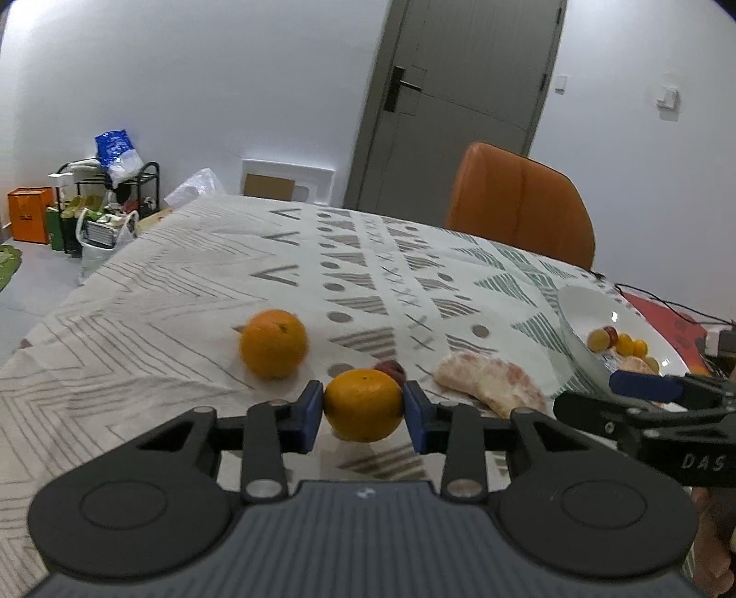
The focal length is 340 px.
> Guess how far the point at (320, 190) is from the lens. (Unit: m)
1.60
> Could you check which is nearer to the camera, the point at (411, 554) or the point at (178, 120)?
point at (411, 554)
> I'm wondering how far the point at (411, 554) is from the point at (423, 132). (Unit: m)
1.72
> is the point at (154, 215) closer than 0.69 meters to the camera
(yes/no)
No
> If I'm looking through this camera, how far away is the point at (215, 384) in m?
0.18
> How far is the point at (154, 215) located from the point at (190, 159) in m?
0.33
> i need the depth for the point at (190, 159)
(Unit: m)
1.45
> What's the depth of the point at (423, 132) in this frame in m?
1.49
